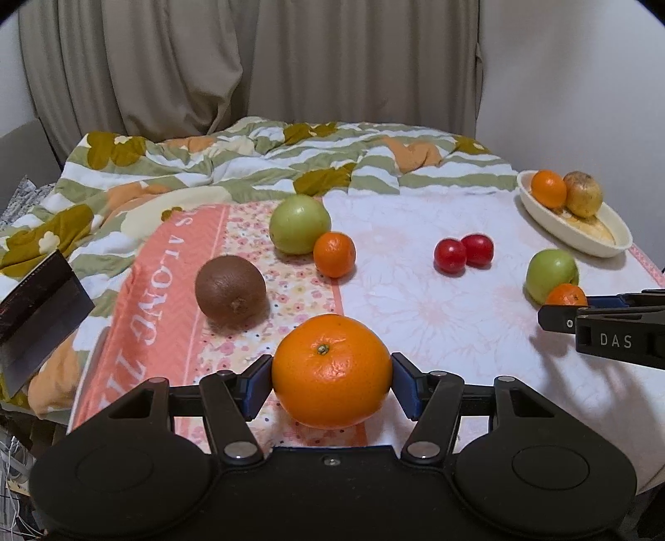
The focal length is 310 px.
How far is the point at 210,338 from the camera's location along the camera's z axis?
21.4 centimetres

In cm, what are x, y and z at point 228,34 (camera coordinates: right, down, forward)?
(-40.3, -98.9, 84.5)

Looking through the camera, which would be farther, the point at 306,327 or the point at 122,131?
the point at 122,131

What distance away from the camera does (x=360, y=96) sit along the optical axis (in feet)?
3.996

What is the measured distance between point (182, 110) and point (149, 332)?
1254 millimetres

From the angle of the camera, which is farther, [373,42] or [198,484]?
[373,42]

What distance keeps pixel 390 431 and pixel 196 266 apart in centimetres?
21.6

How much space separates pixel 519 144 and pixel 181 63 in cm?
139.7

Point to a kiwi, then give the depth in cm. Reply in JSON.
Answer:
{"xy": [231, 291], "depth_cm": 20.2}

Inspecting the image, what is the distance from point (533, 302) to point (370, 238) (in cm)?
16.8

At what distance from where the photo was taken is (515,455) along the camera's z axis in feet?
0.173

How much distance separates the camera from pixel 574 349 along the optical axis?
199mm

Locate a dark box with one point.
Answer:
(38, 308)

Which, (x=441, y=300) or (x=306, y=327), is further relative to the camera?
(x=441, y=300)

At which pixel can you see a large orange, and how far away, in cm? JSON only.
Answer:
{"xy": [331, 371], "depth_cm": 12.2}

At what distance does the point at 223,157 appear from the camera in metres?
0.823

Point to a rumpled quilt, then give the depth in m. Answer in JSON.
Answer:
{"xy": [208, 167], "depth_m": 0.823}

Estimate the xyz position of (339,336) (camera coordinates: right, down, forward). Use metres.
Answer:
(0.003, 0.020, 0.133)

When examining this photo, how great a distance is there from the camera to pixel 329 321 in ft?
0.460

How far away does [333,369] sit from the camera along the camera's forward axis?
4.82 inches

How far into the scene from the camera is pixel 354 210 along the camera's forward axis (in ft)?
1.103
